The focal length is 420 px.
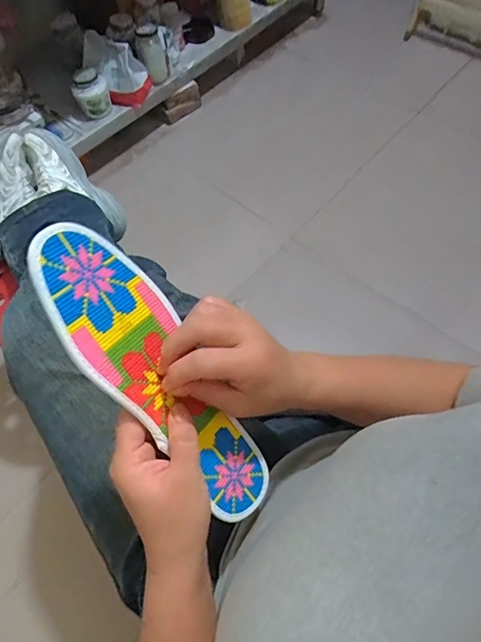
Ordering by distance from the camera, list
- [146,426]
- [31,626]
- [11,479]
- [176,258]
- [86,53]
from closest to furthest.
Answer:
[146,426]
[31,626]
[11,479]
[86,53]
[176,258]

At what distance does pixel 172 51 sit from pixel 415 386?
140.4 cm

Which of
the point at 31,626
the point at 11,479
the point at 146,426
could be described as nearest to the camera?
the point at 146,426

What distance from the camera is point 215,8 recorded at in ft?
4.66

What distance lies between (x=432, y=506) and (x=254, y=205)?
1.49m

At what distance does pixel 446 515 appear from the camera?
0.24 meters

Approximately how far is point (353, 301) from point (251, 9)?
1057 mm

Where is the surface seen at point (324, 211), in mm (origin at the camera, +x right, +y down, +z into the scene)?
(292, -378, 1470)

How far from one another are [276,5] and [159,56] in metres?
0.46

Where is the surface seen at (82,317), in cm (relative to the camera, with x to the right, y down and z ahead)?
(-10.0, -0.2, 26.8)

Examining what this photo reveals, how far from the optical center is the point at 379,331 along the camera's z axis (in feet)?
5.04

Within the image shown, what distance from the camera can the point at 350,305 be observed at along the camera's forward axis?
153.6 centimetres

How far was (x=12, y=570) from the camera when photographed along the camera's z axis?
38.71 inches

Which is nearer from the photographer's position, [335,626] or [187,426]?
[335,626]

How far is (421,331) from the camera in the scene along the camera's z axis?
51.81 inches

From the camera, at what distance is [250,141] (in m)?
1.75

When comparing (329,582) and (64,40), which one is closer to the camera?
(329,582)

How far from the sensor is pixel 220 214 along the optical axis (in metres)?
1.70

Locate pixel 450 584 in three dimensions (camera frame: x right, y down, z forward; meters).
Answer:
(0.109, 0.136, 0.220)

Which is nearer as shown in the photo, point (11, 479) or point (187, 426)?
point (187, 426)

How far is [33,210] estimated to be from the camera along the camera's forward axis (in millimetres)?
733

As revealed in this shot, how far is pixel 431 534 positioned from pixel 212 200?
158.5cm

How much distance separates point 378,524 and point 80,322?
8.57 inches
